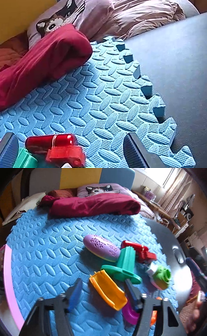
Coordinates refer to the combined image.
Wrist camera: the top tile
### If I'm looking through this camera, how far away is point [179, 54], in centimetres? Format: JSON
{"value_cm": 33}

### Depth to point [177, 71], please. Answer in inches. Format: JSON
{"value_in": 12}

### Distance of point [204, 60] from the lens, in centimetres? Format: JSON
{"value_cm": 29}

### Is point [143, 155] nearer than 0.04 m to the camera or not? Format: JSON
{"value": false}

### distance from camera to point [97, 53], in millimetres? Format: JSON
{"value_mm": 386}

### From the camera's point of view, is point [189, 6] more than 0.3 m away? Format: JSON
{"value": true}

